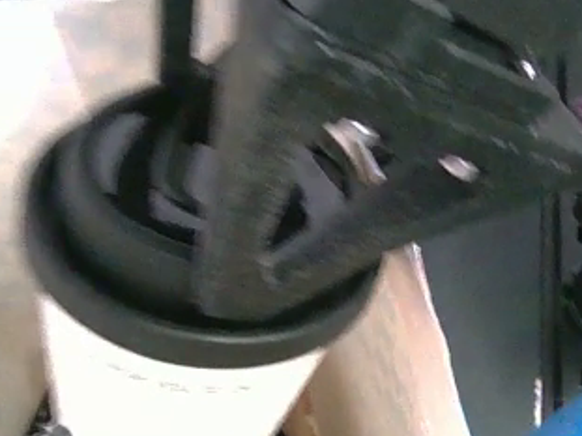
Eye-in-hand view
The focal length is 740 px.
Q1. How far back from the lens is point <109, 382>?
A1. 16.9 cm

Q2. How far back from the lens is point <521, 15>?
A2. 10.3 cm

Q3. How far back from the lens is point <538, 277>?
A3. 49.0 cm

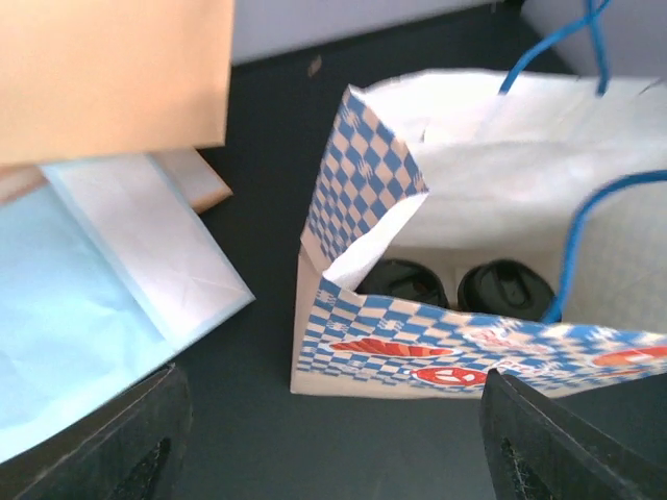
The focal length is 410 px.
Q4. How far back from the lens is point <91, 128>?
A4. 37.7 cm

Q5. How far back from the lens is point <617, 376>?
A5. 25.8 cm

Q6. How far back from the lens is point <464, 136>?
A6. 28.7 cm

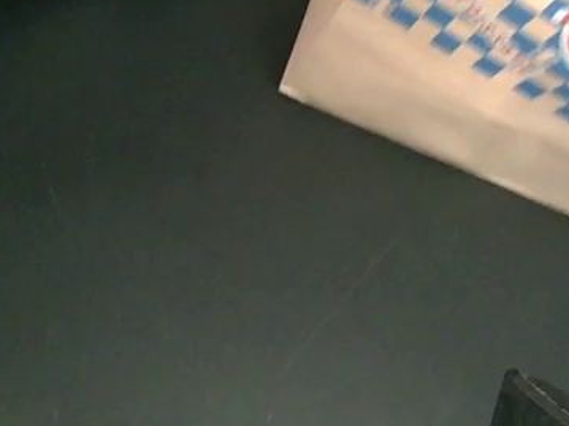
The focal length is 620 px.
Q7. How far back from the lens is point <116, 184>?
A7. 34.2 cm

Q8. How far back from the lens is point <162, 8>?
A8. 37.0 cm

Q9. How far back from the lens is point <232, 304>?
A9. 35.1 cm

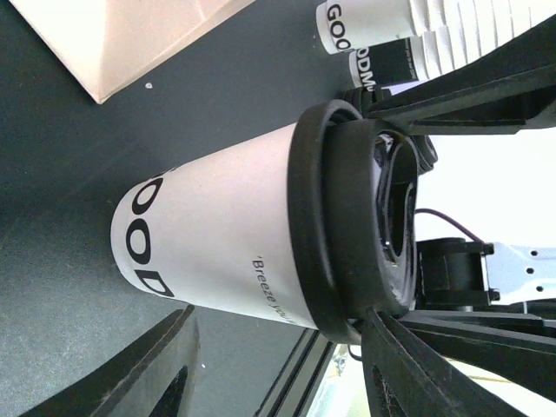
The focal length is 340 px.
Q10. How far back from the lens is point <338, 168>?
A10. 9.7 cm

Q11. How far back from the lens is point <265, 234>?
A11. 10.1 cm

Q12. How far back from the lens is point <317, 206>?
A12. 9.2 cm

